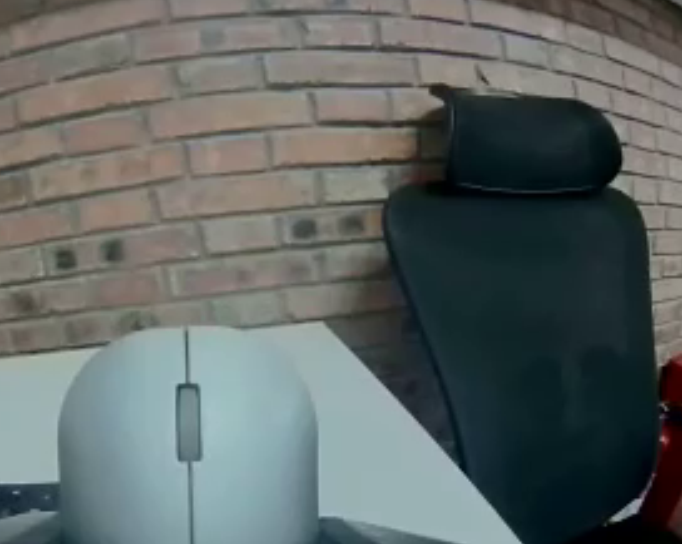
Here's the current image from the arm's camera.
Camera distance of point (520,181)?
About 55.9 cm
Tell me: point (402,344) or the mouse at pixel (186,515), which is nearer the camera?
The mouse at pixel (186,515)
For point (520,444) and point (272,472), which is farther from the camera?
Point (520,444)
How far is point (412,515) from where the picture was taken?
About 23.2 cm
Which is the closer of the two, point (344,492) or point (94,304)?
Point (344,492)
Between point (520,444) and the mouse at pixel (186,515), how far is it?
About 52.0 cm
